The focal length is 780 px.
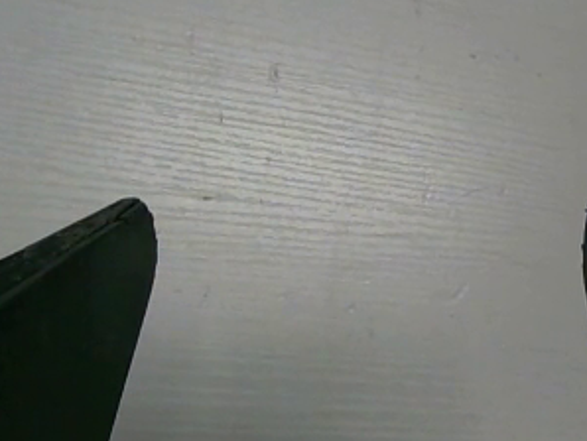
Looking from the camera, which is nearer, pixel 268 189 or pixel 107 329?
pixel 107 329

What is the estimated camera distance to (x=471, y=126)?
294 mm

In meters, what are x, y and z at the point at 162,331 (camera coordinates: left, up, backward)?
(0.043, -0.037, -0.274)

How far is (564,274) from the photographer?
0.295 meters

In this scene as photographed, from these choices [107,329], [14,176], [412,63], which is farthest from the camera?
[412,63]

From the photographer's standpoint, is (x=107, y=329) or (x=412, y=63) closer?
(x=107, y=329)

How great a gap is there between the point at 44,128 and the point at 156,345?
3.26 inches

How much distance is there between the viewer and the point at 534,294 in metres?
0.292

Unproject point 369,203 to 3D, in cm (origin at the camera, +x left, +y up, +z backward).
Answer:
(-2.8, 0.6, -28.6)

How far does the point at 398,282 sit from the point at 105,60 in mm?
132

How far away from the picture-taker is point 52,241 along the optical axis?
0.124 m

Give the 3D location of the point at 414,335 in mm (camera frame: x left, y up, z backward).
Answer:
(-45, -42, -285)

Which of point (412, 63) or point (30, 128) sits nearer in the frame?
point (30, 128)

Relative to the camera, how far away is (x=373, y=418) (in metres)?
0.281

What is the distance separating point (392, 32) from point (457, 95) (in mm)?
35

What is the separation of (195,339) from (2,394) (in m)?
0.176

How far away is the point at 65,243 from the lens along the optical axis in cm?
12.2

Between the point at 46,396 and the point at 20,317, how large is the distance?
0.014 metres

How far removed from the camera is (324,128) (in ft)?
0.939

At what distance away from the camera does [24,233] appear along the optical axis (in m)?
0.270

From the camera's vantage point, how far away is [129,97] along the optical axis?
278 millimetres

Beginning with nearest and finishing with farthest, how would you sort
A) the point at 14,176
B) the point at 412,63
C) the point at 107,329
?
the point at 107,329, the point at 14,176, the point at 412,63

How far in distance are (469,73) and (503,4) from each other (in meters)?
0.034
